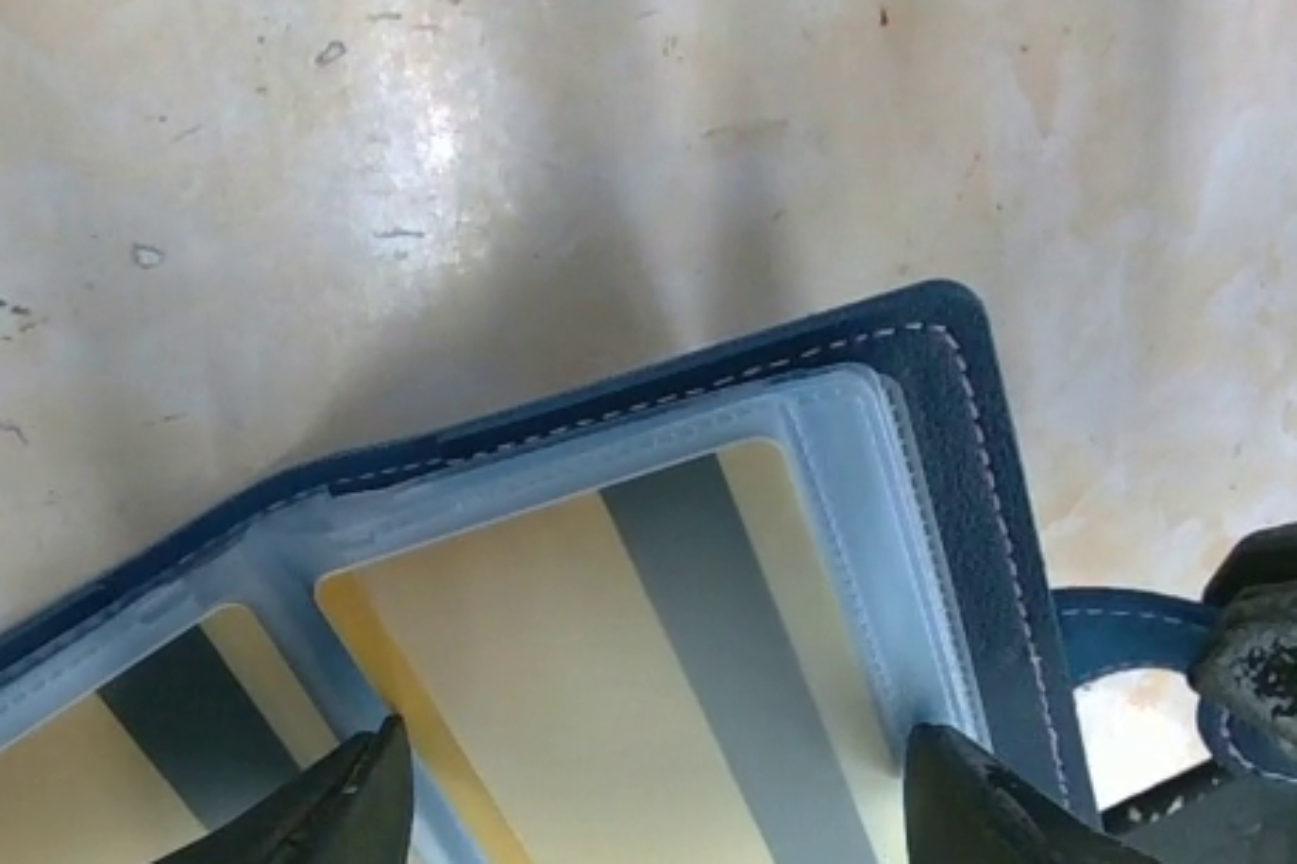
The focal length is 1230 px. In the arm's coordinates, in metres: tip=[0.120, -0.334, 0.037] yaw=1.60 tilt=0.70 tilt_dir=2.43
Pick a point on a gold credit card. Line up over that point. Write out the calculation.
Gold credit card: pixel (604, 647)
Where the gripper would land: (654, 757)
Offset right in the image ≈ -0.010 m
Offset up in the image ≈ 0.019 m
Image right, in the arm's axes = (cos(yaw), sin(yaw)) = (cos(1.60), sin(1.60)) = (-0.029, 1.000)
Image up, in the arm's axes = (-sin(yaw), cos(yaw)) = (-1.000, -0.029)
Move = offset right * image right + offset up * image up = -0.010 * (-0.029, 1.000) + 0.019 * (-1.000, -0.029) = (-0.019, -0.011) m
Goal = tip + move = (0.120, -0.334) + (-0.019, -0.011) = (0.101, -0.345) m
Distance to move = sqrt((-0.019)^2 + (-0.011)^2) = 0.022 m
Lined up before moving (within 0.02 m)? 0.022 >= 0.02, so no
